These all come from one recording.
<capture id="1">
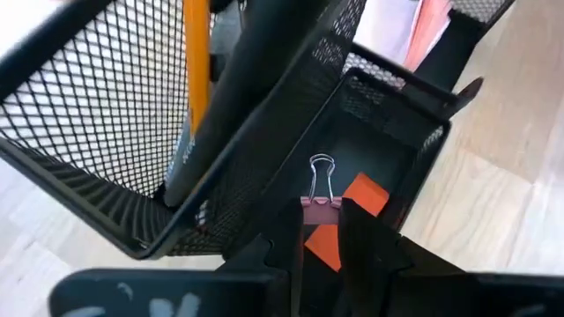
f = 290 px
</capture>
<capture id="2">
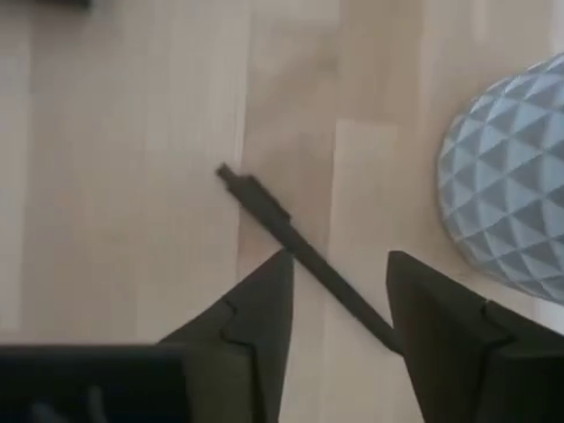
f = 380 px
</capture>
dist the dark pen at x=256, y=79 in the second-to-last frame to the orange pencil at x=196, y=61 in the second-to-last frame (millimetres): 42
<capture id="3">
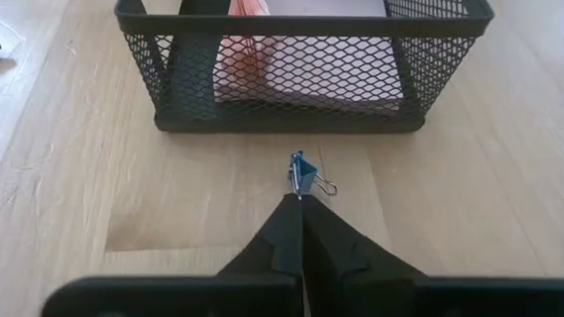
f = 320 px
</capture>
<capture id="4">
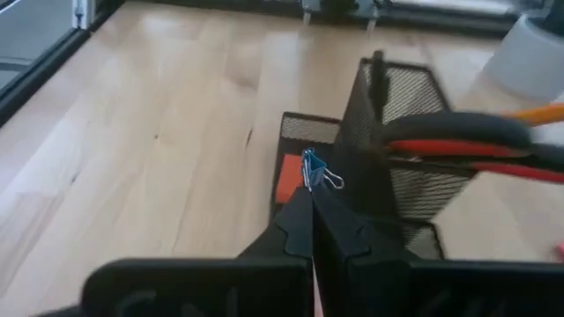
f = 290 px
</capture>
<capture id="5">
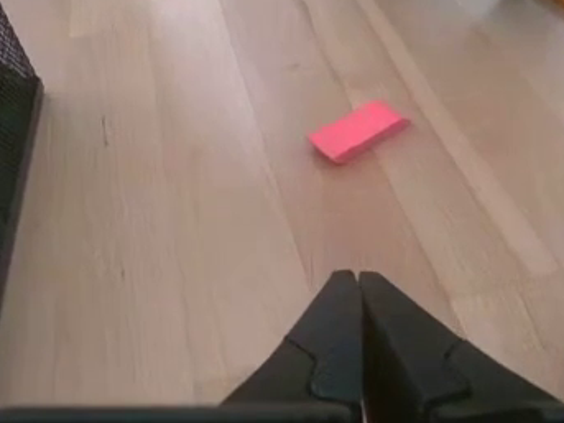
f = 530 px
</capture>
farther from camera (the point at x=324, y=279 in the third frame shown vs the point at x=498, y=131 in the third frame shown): point at x=498, y=131 in the third frame shown
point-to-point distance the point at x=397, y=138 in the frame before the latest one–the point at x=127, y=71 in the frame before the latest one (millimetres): 324
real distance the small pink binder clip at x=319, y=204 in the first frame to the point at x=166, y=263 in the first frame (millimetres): 89
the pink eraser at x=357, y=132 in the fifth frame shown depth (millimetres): 249
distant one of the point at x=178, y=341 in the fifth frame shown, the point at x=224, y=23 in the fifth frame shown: point at x=224, y=23 in the fifth frame shown
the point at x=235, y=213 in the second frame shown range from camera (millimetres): 185
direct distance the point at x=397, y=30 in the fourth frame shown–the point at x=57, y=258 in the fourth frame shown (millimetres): 524
